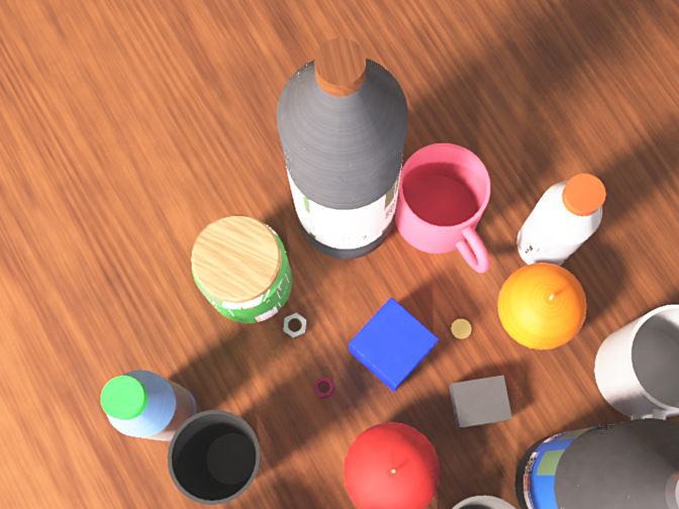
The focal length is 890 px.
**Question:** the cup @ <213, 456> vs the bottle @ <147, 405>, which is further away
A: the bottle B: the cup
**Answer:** B

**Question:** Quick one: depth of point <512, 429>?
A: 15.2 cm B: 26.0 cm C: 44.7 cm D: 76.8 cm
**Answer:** D

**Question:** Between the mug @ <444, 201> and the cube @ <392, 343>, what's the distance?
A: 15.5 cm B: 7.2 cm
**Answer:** A

